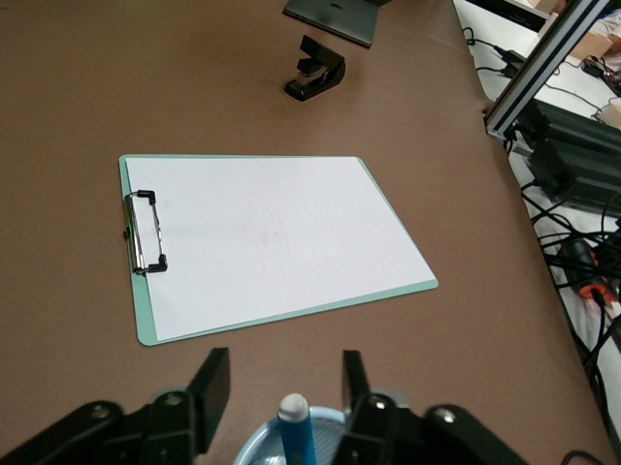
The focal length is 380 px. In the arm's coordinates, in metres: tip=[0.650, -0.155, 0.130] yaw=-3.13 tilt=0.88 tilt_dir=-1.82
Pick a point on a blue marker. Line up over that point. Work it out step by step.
Blue marker: pixel (294, 414)
Where the gripper would land: (240, 442)
Offset right in the image ≈ 0.004 m
Offset up in the image ≈ -0.017 m (measured in the arm's xy plane; from this camera angle, the point appears above the landing spot)
Image right, in the arm's axes = (cos(yaw), sin(yaw)) = (cos(-3.13), sin(-3.13)) = (-1.000, -0.012)
Image up, in the arm's axes = (-sin(yaw), cos(yaw)) = (0.012, -1.000)
Move = offset right × image right + offset up × image up = 0.004 × (-1.000, -0.012) + (-0.017) × (0.012, -1.000) = (-0.004, 0.017) m
New position = tip + move = (0.650, -0.155) + (-0.004, 0.017) = (0.646, -0.138) m
Distance to move = √((-0.004)² + 0.017²) = 0.017 m
Already lined up (within 0.02 m)? 0.017 < 0.02, so yes
